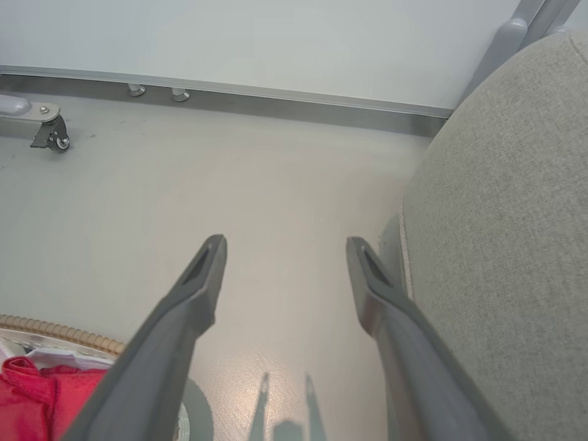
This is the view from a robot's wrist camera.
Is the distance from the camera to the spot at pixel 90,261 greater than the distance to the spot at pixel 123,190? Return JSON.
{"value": false}
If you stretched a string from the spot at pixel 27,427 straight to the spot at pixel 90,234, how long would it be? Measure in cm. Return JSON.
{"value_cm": 30}
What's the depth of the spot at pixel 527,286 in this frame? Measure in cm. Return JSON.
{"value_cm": 17}
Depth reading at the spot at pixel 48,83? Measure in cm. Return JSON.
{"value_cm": 65}
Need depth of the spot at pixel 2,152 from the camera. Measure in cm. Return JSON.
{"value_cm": 53}
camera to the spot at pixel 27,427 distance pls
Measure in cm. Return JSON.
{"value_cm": 21}
